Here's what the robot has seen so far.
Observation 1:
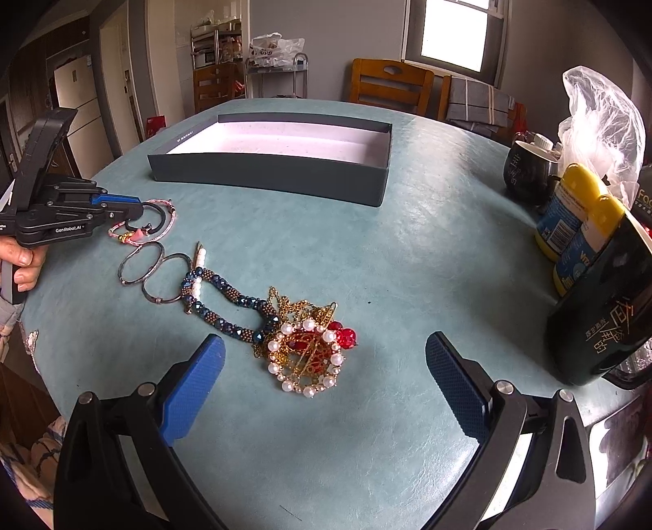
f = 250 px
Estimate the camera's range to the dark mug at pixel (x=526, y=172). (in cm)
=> 23.2cm.
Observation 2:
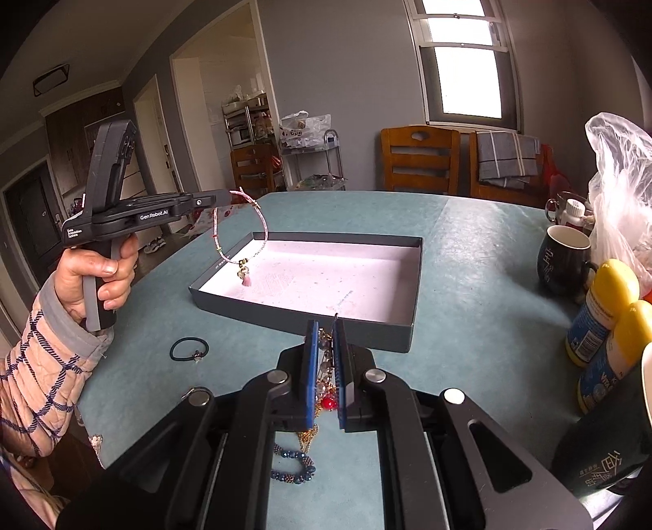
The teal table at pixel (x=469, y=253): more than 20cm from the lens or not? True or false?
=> True.
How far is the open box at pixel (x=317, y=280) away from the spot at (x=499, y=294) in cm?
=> 25.1cm.
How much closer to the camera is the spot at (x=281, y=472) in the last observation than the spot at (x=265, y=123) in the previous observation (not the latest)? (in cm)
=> 20.1cm.
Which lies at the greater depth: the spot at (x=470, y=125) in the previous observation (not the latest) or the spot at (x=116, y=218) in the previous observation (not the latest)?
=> The spot at (x=470, y=125) in the previous observation (not the latest).
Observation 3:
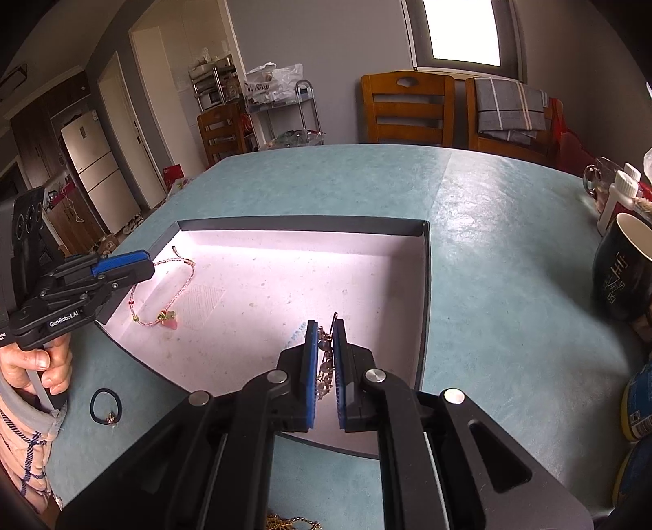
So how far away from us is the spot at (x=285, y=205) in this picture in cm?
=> 33.0cm.
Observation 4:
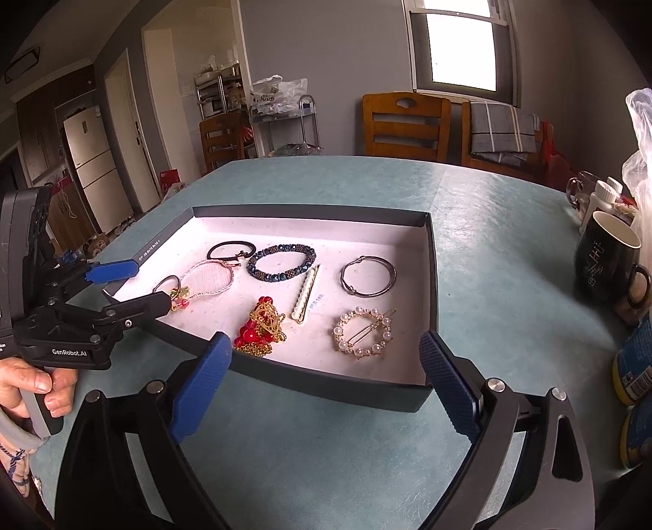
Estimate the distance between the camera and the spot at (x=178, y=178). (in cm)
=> 193.7cm.
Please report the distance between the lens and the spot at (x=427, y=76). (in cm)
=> 89.3cm.
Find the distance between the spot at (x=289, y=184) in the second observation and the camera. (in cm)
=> 164.7cm.
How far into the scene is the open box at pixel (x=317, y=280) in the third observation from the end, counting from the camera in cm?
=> 35.1cm.
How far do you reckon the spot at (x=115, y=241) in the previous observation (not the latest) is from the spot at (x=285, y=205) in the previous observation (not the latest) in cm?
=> 313.4cm.
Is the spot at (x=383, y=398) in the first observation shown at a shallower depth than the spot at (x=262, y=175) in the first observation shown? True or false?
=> True.
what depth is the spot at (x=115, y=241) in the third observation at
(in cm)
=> 225.5cm.
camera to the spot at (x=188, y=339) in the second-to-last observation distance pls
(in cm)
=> 19.2cm.
